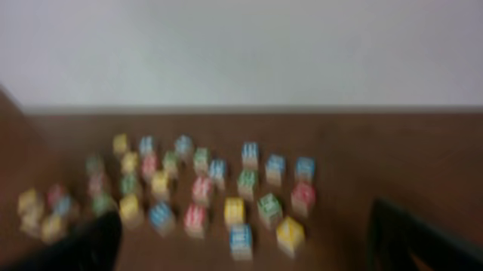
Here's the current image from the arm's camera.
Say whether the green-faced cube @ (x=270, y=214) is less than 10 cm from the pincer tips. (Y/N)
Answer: N
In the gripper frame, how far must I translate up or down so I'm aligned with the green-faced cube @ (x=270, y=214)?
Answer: 20.3 cm down
